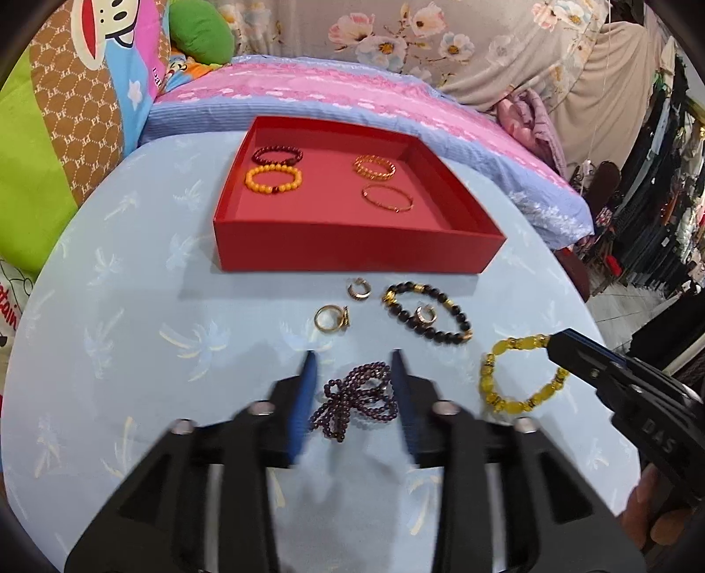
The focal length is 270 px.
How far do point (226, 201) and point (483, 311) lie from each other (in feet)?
0.766

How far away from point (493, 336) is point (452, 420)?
16.9 cm

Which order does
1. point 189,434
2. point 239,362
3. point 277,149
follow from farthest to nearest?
point 277,149, point 239,362, point 189,434

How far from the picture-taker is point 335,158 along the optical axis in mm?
342

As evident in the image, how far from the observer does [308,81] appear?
1.822 ft

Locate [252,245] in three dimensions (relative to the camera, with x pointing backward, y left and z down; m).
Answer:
(-0.172, 0.067, -0.027)

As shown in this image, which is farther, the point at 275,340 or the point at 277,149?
the point at 277,149

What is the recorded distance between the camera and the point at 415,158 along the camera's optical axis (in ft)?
1.188

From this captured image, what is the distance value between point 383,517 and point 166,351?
0.542 feet

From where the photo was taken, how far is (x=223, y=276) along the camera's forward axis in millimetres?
187

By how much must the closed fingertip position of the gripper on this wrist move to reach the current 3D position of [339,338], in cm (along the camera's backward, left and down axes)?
(-4.9, 0.8, 0.0)

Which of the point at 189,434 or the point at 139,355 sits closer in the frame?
the point at 189,434

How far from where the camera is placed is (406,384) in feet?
0.306

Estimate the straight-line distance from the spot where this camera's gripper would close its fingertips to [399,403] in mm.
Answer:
43

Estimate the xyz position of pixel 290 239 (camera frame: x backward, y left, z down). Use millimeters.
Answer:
(-175, 41, -31)

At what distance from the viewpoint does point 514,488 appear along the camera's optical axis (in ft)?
0.153

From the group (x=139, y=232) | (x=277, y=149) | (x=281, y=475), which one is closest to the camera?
(x=281, y=475)

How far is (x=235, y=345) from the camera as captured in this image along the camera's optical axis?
0.158 m

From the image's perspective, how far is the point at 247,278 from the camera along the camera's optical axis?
19.1 centimetres

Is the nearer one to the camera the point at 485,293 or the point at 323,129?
the point at 485,293

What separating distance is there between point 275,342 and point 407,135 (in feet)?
1.128

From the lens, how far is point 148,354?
0.443ft

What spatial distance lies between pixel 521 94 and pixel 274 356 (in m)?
1.417

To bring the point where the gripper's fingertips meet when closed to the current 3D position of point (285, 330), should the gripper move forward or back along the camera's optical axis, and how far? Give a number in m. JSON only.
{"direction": "forward", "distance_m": 0.043}

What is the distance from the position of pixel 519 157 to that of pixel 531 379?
2.465 feet

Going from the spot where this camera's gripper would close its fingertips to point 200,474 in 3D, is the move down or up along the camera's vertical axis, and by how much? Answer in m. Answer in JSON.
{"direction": "down", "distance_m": 0.019}

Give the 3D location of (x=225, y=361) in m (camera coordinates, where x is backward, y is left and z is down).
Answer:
(-0.150, 0.078, 0.046)
